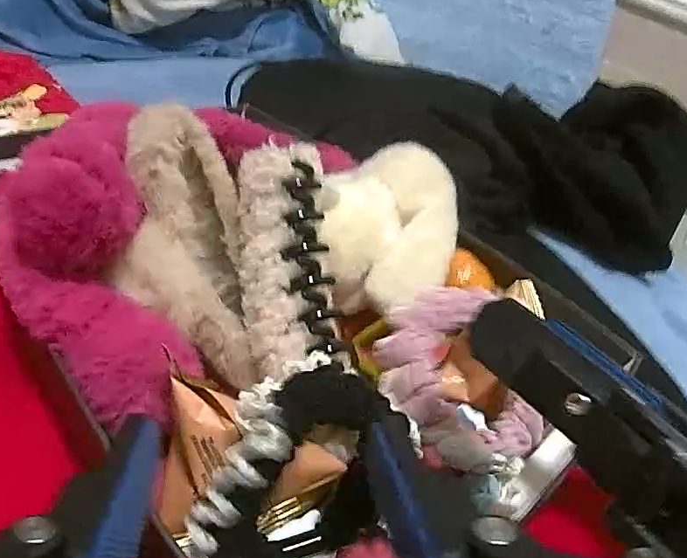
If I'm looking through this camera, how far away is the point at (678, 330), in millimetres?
369 millimetres.

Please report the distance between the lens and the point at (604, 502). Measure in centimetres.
19.6 centimetres.

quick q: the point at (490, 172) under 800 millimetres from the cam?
Yes.

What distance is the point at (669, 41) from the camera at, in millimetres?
586 millimetres.

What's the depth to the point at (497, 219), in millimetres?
407 millimetres.

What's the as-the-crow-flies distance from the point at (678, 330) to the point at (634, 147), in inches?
8.5 inches.

